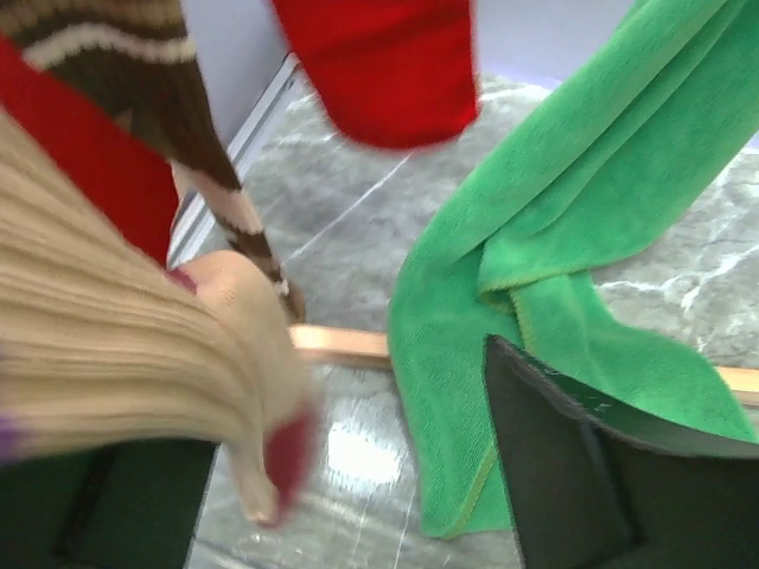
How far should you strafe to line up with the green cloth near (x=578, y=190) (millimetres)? Roughly 110mm to the right.
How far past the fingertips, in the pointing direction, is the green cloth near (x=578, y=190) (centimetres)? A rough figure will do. 11cm forward.
